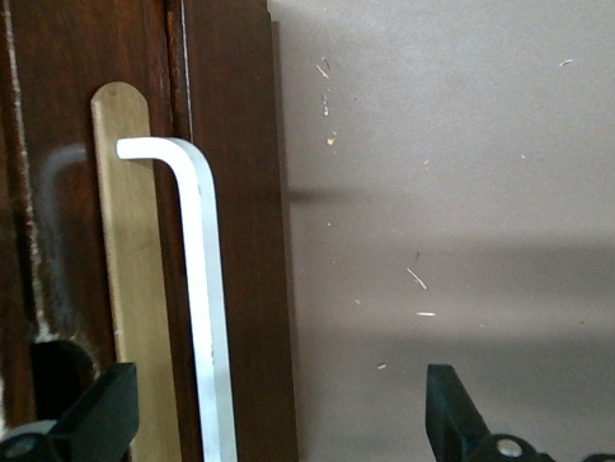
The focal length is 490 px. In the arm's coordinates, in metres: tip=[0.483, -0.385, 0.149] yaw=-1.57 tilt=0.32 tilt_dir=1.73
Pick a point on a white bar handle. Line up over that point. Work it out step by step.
White bar handle: at (203, 312)
Where the gripper would land: (376, 253)
Error right in the picture ≈ -0.029 m
Error up in the picture ≈ 0.019 m, ignoring height (the point only appears below the landing spot because of the viewpoint)
Picture right, in the arm's axes = (cos(yaw), sin(yaw)) = (cos(-1.57), sin(-1.57)) = (0.001, -1.000)
Picture up, in the arm's axes = (-sin(yaw), cos(yaw)) = (1.000, 0.001)
Move = error right * picture right + error up * picture up = -0.029 * (0.001, -1.000) + 0.019 * (1.000, 0.001) = (0.019, 0.029) m
Target = tip + move = (0.483, -0.385) + (0.019, 0.029) = (0.502, -0.356) m
Distance to move = sqrt(0.019^2 + 0.029^2) = 0.035 m
Lined up before the move (within 0.02 m)? 0.035 >= 0.02, so no
